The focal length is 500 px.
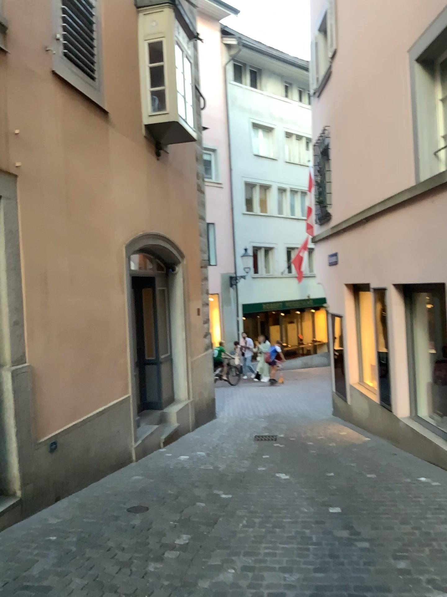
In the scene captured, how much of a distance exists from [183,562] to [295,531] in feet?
3.00

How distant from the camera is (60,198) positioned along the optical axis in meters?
4.79

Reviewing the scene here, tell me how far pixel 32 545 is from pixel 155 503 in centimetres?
116

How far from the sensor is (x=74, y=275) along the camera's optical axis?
5.00 m

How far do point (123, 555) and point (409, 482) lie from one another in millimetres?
2899

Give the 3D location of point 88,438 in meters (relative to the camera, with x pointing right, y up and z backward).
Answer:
(-1.33, -1.46, -4.97)

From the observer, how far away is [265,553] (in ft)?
10.8

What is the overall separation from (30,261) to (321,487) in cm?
337

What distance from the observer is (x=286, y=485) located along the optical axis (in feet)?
15.9

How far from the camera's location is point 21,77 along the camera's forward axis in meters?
4.22

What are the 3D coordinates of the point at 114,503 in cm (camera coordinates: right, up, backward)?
(-94, -183, -433)

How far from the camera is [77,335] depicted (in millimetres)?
4980

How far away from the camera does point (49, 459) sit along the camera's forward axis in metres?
4.38

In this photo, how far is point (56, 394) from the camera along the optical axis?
4.57 metres

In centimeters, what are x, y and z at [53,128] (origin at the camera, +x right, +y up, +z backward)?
(-160, 155, -473)

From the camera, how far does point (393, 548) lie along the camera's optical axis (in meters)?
3.29
